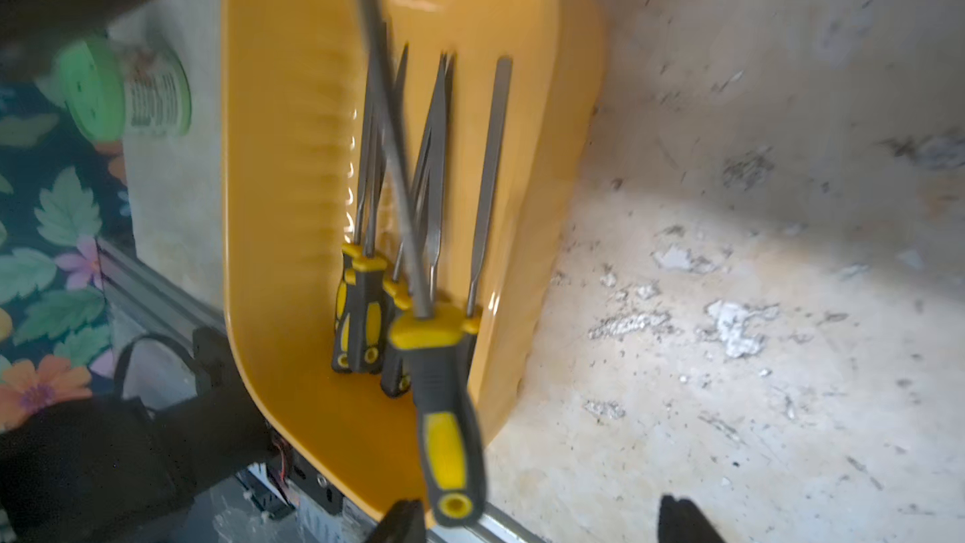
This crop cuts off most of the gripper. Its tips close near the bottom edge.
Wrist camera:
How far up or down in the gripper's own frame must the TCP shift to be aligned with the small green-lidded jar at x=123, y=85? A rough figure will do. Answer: You'd move 6 cm up.
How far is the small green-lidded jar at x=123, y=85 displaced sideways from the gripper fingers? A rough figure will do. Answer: It's 27 cm left.
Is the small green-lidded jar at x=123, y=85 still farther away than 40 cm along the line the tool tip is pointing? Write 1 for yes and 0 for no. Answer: 0
